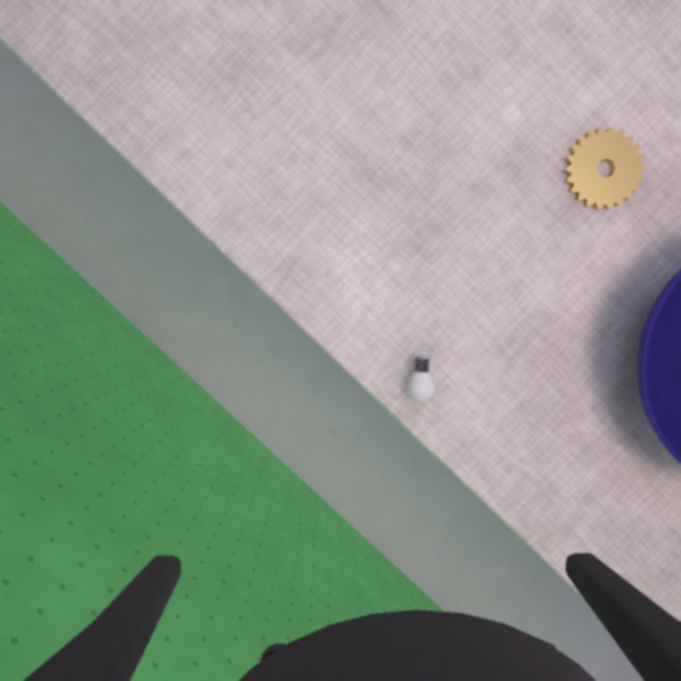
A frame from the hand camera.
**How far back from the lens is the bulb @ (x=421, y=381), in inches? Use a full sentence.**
Measured from the camera, the bulb @ (x=421, y=381) is 15.5 in away.

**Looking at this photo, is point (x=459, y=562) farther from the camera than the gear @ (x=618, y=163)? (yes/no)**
yes

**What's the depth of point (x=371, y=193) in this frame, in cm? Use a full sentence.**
The distance from the camera to point (x=371, y=193) is 39.7 cm.

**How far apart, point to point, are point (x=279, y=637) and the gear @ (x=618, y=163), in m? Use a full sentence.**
The direct distance between point (x=279, y=637) and the gear @ (x=618, y=163) works out to 0.601 m.

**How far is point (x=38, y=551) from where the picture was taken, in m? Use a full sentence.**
The distance between the lens and point (x=38, y=551) is 0.457 m.

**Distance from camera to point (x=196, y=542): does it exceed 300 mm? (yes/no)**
yes

